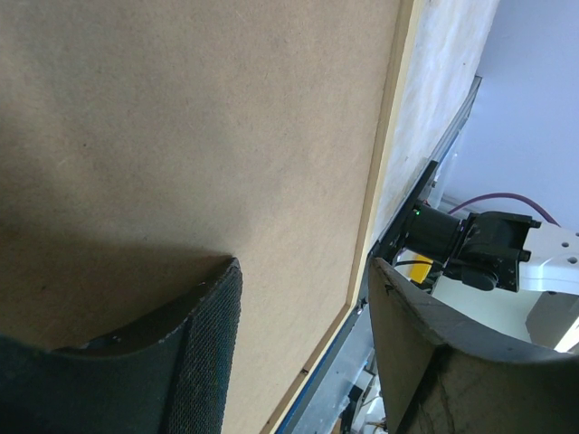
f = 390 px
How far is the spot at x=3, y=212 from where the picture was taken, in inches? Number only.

2.9

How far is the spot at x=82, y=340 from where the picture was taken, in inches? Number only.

4.1

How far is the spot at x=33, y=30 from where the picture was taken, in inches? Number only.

2.6

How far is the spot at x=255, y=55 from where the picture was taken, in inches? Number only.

4.6

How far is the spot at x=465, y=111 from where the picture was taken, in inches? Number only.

24.8

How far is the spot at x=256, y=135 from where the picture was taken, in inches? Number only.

5.3

